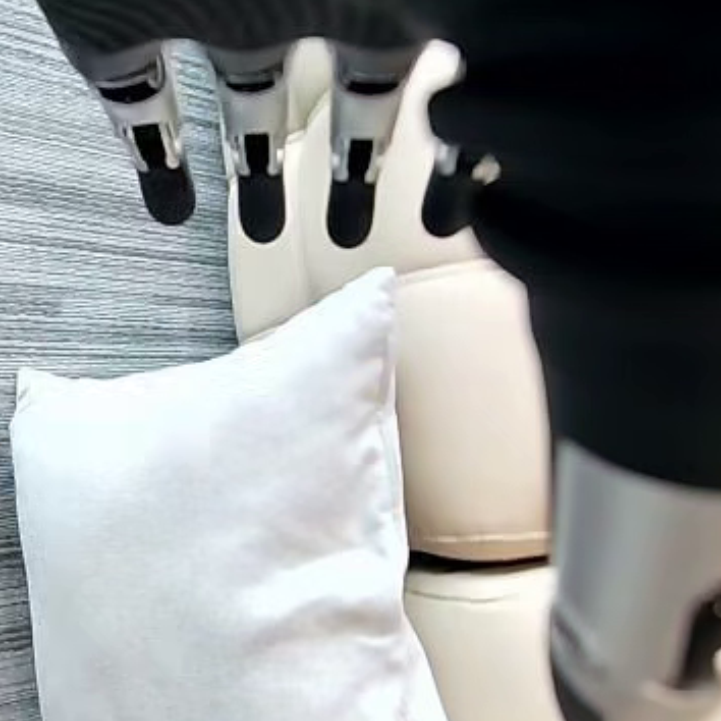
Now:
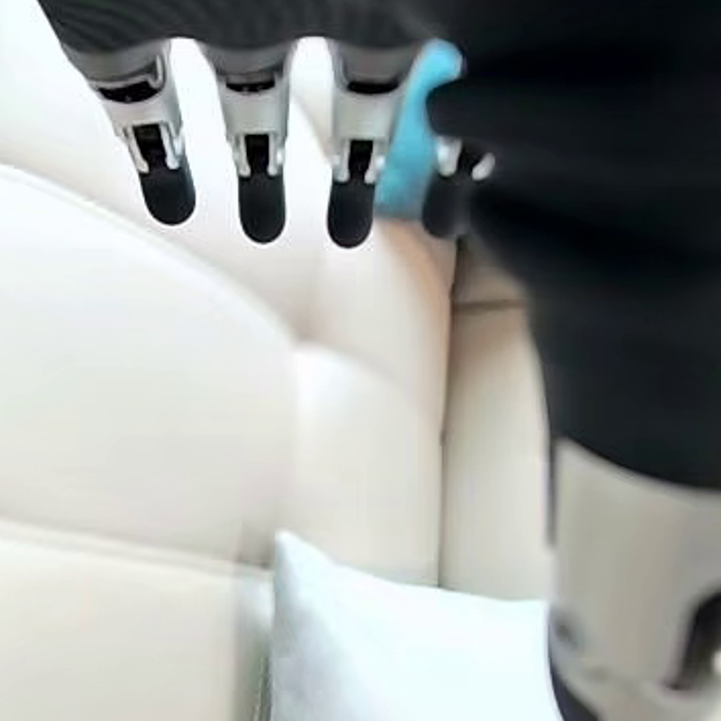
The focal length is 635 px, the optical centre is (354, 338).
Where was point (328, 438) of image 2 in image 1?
hidden
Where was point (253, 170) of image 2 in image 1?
on the gripper
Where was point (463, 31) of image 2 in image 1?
on the gripper
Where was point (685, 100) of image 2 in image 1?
on the gripper
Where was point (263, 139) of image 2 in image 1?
on the gripper
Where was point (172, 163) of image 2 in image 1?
on the gripper
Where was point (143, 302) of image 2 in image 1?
hidden
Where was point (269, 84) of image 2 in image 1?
on the gripper
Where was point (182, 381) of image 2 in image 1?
hidden
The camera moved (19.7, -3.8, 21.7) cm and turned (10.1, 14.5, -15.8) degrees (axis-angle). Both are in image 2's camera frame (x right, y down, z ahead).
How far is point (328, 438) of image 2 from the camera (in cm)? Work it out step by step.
Same point in image 1: hidden, so can't triangulate
Depth by eye ≈ 49.5 cm
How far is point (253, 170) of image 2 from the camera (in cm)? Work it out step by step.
Same point in image 1: it moves with the camera, so can't triangulate
Depth by eye ≈ 17.7 cm
